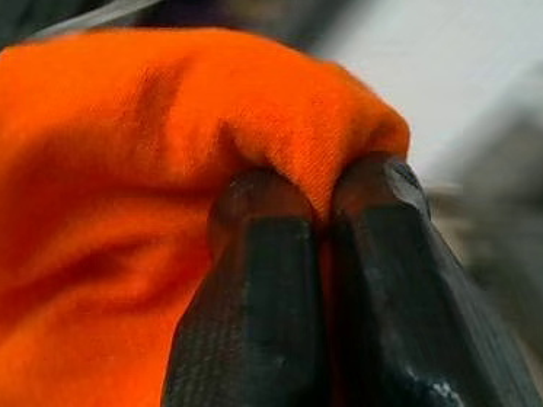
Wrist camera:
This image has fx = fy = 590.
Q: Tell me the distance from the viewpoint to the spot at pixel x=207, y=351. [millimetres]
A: about 62 mm
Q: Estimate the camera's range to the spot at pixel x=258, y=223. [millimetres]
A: about 73 mm
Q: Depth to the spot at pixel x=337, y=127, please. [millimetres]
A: about 82 mm
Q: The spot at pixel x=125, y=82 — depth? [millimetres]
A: about 89 mm
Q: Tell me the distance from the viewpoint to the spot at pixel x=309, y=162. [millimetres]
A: about 82 mm
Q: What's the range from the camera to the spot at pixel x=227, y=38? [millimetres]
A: about 92 mm
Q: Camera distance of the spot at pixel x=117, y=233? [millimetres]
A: about 99 mm
